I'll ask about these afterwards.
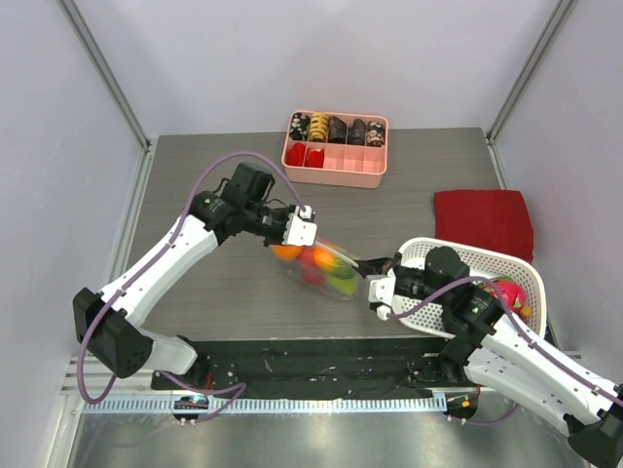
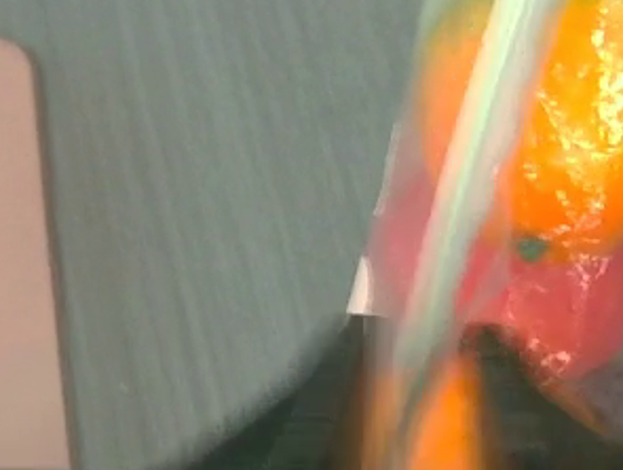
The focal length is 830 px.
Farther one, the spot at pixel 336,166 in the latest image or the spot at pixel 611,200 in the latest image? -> the spot at pixel 336,166 in the latest image
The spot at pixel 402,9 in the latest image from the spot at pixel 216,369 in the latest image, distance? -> 20.2 centimetres
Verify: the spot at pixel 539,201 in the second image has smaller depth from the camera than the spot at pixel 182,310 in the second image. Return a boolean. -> true
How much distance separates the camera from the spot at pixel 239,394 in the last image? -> 42.9 centimetres
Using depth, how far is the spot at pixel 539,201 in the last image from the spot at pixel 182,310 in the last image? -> 31.0 centimetres
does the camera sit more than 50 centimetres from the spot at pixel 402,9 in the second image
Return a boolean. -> false
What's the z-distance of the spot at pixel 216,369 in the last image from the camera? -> 43.6 centimetres
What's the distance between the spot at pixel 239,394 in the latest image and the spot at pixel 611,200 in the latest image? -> 29.6 centimetres
